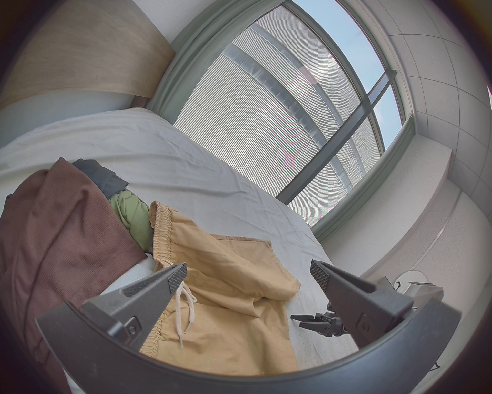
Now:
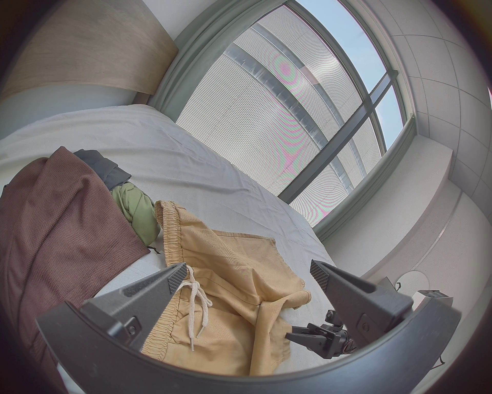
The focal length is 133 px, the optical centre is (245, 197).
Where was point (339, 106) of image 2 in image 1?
[338, 106]
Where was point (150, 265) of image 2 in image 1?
[147, 269]
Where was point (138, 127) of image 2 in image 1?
[136, 131]
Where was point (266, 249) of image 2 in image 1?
[262, 251]
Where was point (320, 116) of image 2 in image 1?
[319, 116]
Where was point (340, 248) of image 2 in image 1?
[339, 248]
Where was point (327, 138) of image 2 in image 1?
[326, 138]
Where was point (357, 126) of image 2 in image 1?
[356, 125]
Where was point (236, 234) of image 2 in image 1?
[232, 237]
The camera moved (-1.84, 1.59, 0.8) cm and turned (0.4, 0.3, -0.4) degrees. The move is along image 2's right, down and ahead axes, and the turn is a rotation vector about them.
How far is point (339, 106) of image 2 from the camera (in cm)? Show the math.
Match in image 1: (338, 106)
Lens distortion: too large to triangulate
Depth by eye ≈ 109.0 cm
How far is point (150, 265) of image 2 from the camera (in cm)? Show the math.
Match in image 1: (147, 269)
Lens distortion: too large to triangulate
Depth by eye ≈ 16.3 cm
